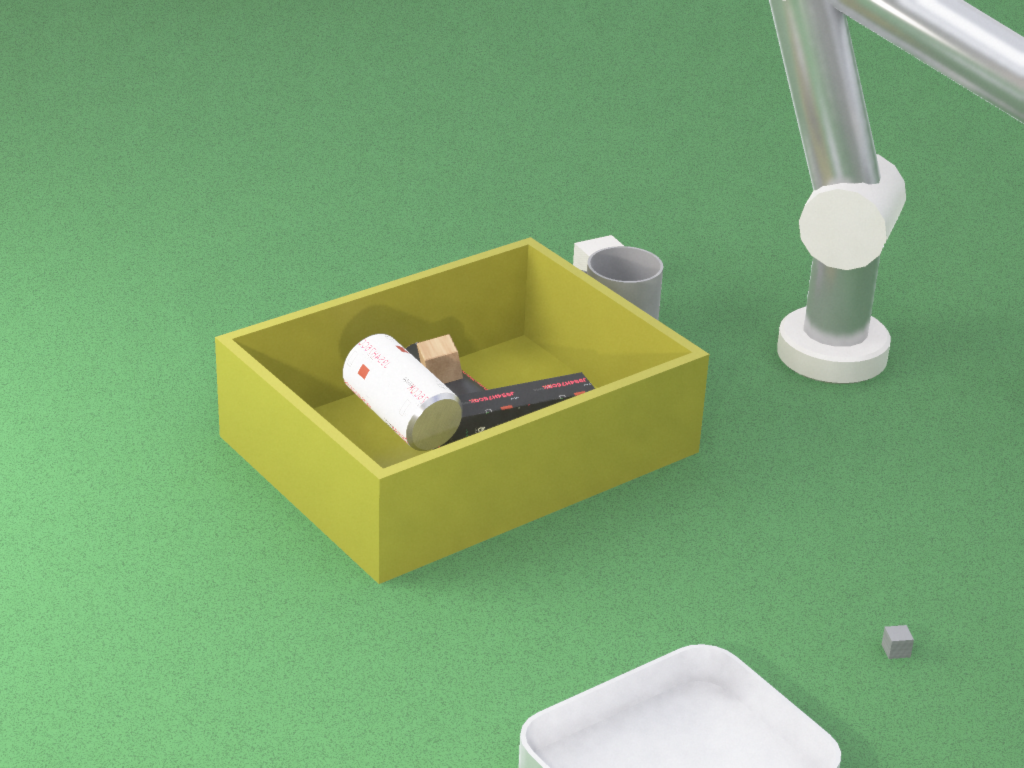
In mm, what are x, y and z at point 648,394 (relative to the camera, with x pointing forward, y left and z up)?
(1947, -136, -10)

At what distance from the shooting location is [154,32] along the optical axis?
116.10 inches

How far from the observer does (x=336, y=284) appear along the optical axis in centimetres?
231.4

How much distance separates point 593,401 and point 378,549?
0.261 metres

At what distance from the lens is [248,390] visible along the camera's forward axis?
194.0 cm

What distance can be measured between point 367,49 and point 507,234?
0.617m

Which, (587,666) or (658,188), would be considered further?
(658,188)

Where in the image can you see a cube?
(441, 358)

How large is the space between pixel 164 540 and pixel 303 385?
0.259 metres

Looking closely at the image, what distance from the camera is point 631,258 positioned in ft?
7.292

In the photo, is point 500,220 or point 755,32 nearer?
point 500,220

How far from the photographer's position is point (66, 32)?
2.936 metres

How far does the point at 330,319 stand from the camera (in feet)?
6.677

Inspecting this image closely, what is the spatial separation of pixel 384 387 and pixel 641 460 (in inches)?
11.16

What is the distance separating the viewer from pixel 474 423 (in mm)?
1934

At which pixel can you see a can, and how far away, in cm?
[402, 392], 187.6 cm

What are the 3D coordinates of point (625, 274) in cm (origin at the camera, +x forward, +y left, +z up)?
(223.5, -13.0, 12.5)

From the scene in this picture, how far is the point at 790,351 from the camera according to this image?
217.6 cm

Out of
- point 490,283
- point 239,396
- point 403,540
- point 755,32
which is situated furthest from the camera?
point 755,32
